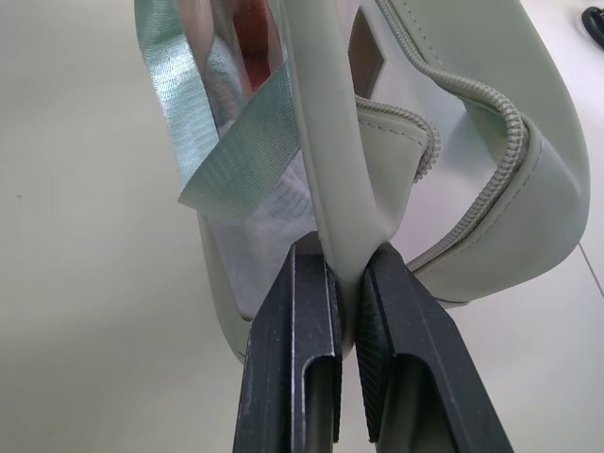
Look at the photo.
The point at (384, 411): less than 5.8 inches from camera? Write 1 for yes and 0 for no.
1
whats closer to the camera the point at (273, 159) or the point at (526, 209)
The point at (526, 209).
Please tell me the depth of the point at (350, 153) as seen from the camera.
2.8 inches.
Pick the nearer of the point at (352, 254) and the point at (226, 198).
The point at (352, 254).
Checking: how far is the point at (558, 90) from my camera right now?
3.7 inches.
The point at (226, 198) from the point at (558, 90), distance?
3.8 inches.
